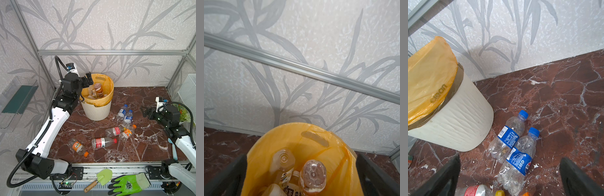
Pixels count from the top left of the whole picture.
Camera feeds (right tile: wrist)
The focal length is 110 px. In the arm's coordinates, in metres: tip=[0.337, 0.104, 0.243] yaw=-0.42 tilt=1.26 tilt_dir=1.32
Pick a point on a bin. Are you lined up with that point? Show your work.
Bin: pixel (457, 122)
Spot straight below the gripper: (553, 190)
Offset right in the image ≈ -0.204 m
Offset up in the image ≈ 0.142 m
Image right, in the arm's axes = (cos(yaw), sin(yaw)) = (cos(-0.42), sin(-0.42)) = (0.913, -0.408)
Image up, in the arm's axes = (-sin(yaw), cos(yaw)) = (0.408, 0.913)
Move = offset right × image right + offset up × image up = -0.204 × (0.913, -0.408) + 0.142 × (0.408, 0.913) = (-0.128, 0.213) m
New position = tip + move = (0.337, 0.104) + (-0.128, 0.213) = (0.209, 0.317) m
Length of the move = √((-0.128)² + 0.213²) = 0.249 m
Lined up (within 0.02 m)? 0.249 ≥ 0.02, so no
